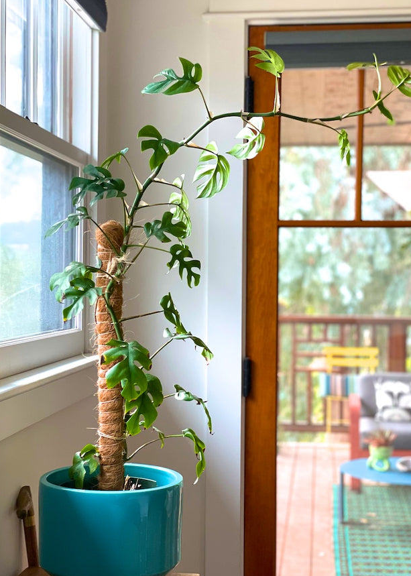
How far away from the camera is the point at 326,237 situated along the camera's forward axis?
92.6 inches

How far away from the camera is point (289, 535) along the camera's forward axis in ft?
7.67

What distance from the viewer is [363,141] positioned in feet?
7.44

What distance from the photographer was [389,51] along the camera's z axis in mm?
2218

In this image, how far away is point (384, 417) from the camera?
228 centimetres

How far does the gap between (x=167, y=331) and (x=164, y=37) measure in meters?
1.11

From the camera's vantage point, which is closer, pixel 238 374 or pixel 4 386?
pixel 4 386

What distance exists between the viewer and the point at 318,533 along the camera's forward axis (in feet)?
7.64

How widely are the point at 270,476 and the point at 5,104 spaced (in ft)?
4.41

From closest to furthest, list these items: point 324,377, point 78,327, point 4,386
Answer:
point 4,386 → point 78,327 → point 324,377

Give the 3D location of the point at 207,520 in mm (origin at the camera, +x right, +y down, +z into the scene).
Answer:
(6, 705, 2234)

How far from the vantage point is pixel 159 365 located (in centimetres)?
227

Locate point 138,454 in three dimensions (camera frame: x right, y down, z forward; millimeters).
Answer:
(-207, 516, 2282)

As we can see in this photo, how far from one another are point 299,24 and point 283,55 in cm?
10

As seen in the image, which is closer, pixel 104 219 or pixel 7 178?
pixel 7 178

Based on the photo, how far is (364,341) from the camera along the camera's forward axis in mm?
2375

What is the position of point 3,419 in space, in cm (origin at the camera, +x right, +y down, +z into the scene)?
(-39, 25, 141)

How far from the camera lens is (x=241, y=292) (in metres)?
2.22

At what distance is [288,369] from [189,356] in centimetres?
42

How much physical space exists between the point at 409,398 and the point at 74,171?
1216 mm

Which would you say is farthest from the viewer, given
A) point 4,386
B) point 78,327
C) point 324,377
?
point 324,377

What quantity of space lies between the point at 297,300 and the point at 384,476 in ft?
2.20

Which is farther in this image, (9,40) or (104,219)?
(104,219)
